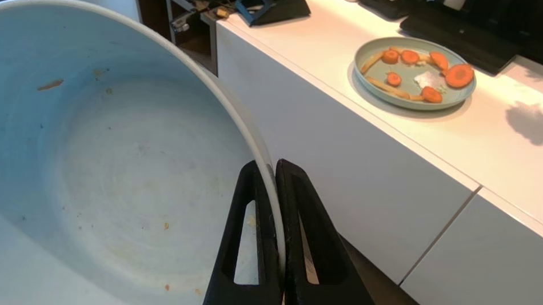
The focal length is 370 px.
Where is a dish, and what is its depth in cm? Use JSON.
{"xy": [415, 63], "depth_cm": 64.6}
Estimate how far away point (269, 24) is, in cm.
74.2
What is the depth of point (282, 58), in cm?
66.5
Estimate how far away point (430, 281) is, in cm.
62.6
